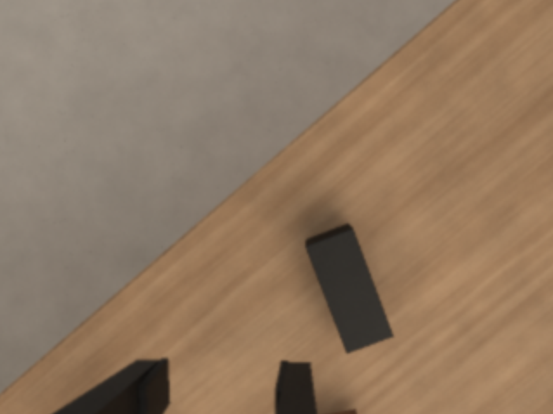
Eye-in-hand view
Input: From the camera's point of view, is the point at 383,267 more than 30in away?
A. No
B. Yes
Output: A
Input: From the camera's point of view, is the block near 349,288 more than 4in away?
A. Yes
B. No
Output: A
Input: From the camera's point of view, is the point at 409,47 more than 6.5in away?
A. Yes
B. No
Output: A
